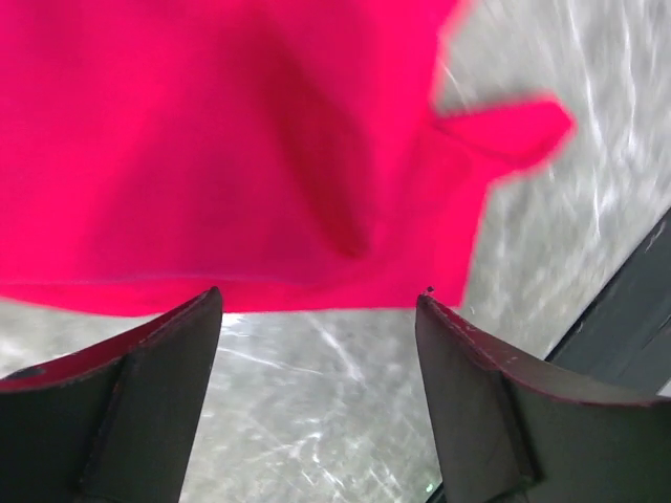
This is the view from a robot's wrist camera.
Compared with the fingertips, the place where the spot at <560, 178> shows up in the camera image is higher.
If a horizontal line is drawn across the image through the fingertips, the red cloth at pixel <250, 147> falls above it.
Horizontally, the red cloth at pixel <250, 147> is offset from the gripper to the left.
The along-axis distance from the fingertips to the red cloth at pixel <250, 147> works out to 7.2 centimeters.
